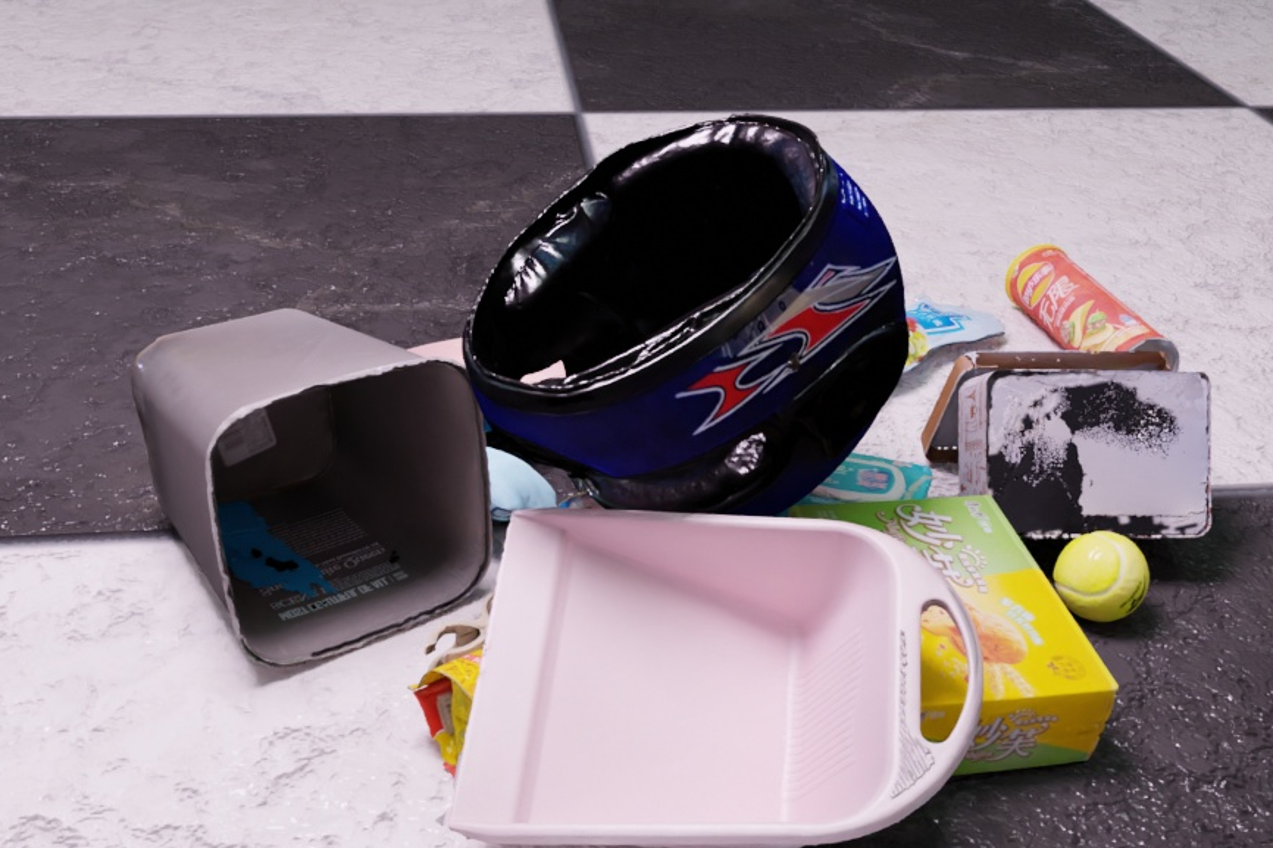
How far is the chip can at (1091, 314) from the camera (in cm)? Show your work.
Edge pixels: (1027, 249), (1173, 370)
Real size across the view ≈ 18.5 cm
Apparent size = √((1173 − 1027)² + (370 − 249)²) = 190 px
Focal length ≈ 1350 px
Depth = focal length × real size / apparent size = 1350 × 18.5 / 190 = 131.4 cm
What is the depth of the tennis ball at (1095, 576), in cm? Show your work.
Edge pixels: (1051, 576), (1150, 576)
Real size across the view ≈ 7.2 cm
Apparent size = 1150 − 1051 = 99 px
Depth = focal length × real size / apparent size = 1350 × 7.2 / 99 = 98.2 cm
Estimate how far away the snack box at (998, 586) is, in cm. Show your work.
Edge pixels: (790, 512), (1093, 751)
Real size across the view ≈ 26.0 cm
Apparent size = √((1093 − 790)² + (751 − 512)²) = 386 px
Depth = focal length × real size / apparent size = 1350 × 26.0 / 386 = 90.9 cm
